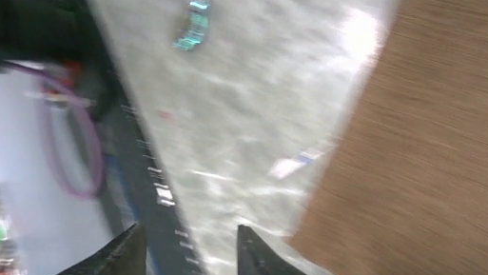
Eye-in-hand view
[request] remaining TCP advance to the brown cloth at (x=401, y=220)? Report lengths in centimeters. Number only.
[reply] 2.3
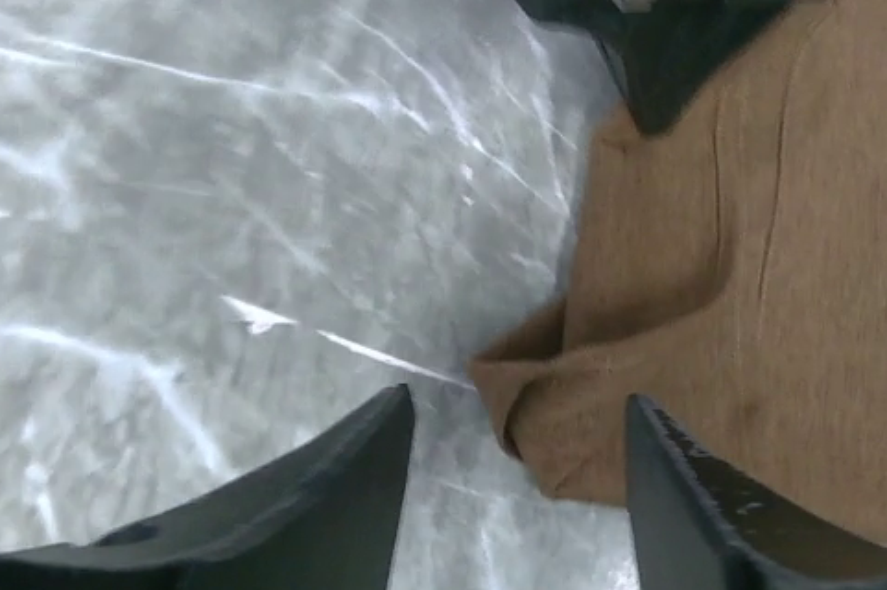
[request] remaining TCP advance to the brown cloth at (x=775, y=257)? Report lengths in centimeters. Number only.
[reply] 12.7
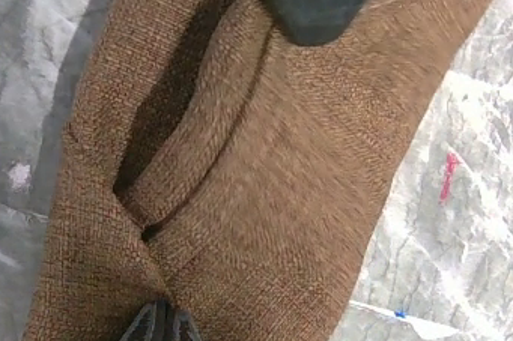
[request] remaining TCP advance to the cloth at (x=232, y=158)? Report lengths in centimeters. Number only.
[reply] 2.7
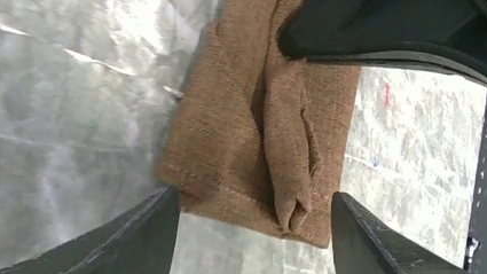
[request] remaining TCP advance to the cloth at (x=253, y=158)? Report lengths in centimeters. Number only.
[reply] 4.2
